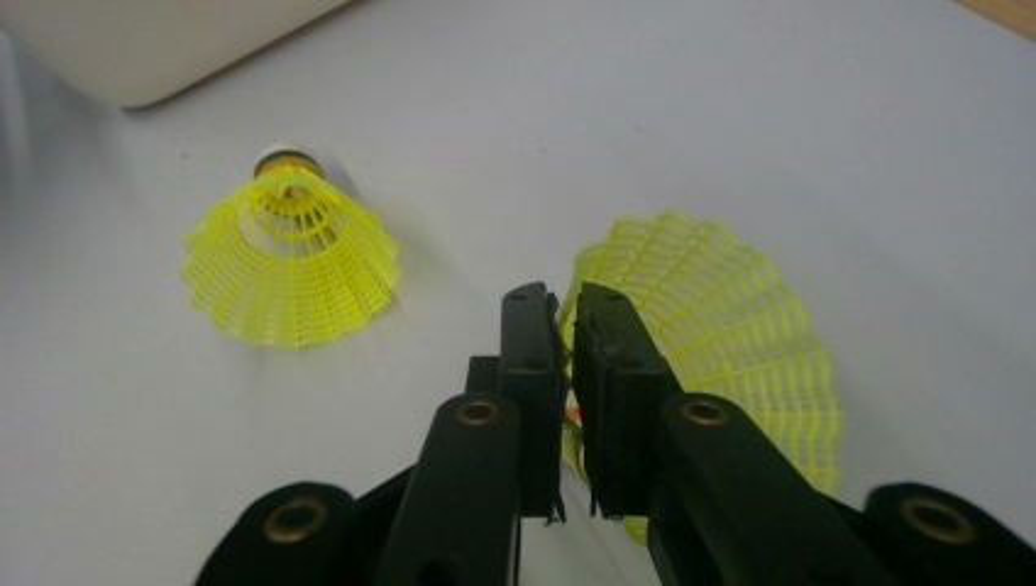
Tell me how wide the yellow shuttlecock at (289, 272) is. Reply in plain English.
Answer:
Probably around 59 millimetres.
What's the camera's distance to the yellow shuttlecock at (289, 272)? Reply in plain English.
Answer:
I'd estimate 194 millimetres.
